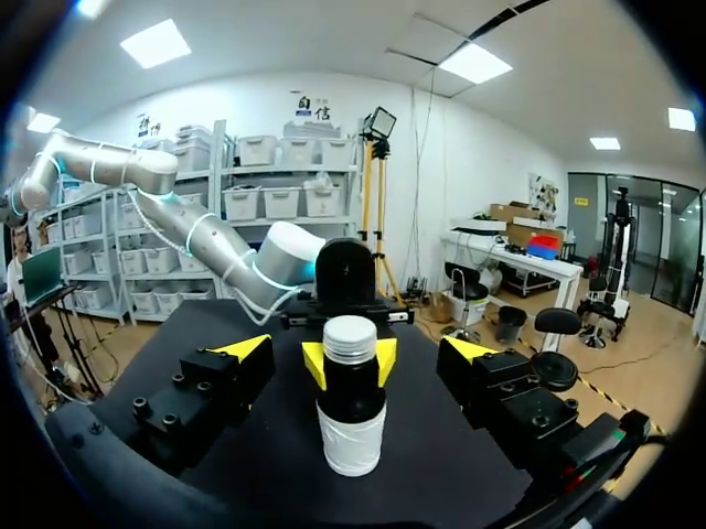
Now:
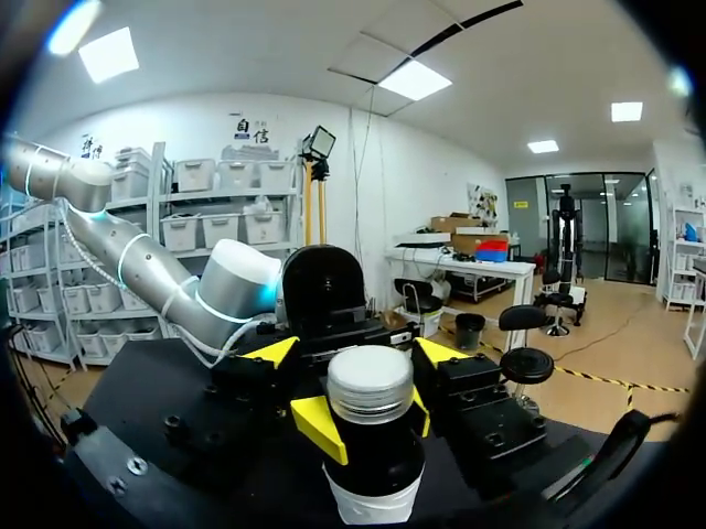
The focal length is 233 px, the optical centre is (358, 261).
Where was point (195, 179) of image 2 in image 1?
[257, 154]
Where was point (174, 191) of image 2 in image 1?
[236, 164]
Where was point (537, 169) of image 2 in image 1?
[600, 166]
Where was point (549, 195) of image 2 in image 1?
[609, 196]
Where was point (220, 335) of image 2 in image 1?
[269, 298]
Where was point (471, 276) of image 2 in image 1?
[522, 269]
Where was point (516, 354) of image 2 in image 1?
[544, 358]
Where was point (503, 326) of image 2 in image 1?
[538, 327]
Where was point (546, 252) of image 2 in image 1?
[600, 256]
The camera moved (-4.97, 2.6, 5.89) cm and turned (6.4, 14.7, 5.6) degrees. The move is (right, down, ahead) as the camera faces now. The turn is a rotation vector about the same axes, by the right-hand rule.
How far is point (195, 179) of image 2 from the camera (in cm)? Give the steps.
Same point in image 1: (257, 154)
Lens distortion: too large to triangulate
Estimated depth ≈ 126.0 cm
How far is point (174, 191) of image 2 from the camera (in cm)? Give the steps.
Same point in image 1: (236, 164)
Lens distortion: too large to triangulate
Estimated depth ≈ 138.4 cm
